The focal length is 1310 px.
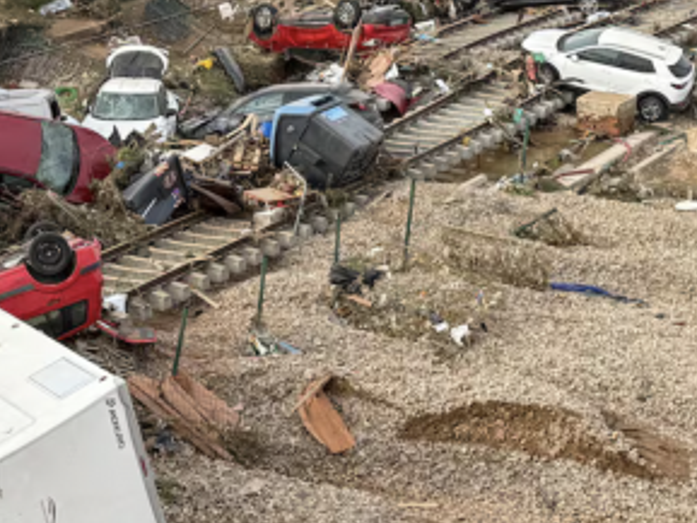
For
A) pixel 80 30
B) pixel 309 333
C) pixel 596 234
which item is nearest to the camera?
pixel 309 333

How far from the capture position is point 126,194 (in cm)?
1825

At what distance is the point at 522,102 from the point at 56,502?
1666 cm

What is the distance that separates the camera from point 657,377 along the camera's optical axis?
44.4ft

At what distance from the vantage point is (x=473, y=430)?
1262cm

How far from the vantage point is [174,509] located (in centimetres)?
1092

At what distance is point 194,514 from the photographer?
429 inches

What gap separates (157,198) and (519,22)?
13837 millimetres

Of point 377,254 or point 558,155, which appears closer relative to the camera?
point 377,254

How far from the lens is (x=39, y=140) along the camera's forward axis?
17981 millimetres

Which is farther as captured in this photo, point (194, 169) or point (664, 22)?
point (664, 22)

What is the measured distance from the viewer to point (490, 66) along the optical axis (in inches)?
1028

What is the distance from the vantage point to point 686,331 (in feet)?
48.5

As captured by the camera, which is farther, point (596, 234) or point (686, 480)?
point (596, 234)

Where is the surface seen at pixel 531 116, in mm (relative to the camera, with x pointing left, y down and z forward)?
(-3272, -2618, 23998)

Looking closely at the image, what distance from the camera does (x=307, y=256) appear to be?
1726 centimetres

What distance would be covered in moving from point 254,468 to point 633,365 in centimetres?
420

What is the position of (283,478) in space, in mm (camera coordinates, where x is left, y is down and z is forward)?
(578, 1887, 11569)

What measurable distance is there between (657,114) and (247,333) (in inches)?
474

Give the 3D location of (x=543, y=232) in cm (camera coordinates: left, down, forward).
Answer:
(-260, -40, 1803)

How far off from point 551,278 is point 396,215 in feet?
9.21

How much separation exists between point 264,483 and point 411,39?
17.6 metres

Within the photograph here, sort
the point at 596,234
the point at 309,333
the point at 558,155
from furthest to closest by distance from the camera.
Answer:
the point at 558,155, the point at 596,234, the point at 309,333
